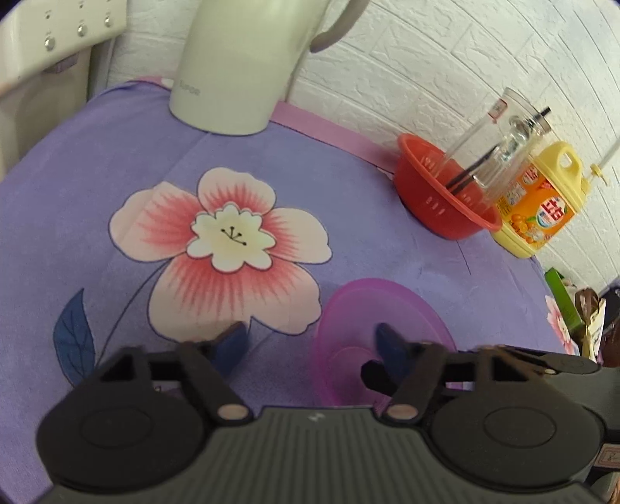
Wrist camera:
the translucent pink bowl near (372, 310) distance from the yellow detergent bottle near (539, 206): 16.8 inches
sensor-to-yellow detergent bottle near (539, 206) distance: 15.3 inches
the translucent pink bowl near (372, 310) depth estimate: 6.8 inches
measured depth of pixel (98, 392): 2.1 inches
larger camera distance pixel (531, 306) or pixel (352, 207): pixel (531, 306)
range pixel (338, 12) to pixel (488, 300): 16.7 inches
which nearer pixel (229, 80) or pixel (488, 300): pixel (229, 80)
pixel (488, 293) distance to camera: 12.9 inches
